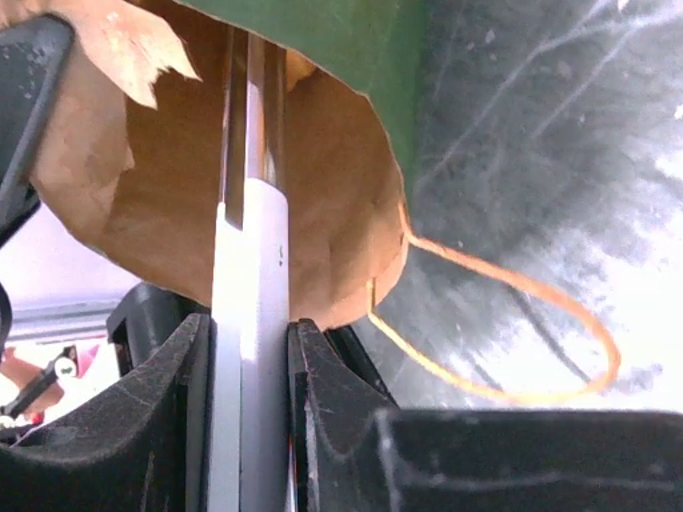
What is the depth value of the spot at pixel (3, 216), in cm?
21.3cm

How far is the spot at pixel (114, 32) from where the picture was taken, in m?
0.189m

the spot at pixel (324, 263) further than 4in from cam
yes

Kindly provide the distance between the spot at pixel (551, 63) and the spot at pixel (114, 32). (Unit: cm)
17.9cm

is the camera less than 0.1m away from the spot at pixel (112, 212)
no

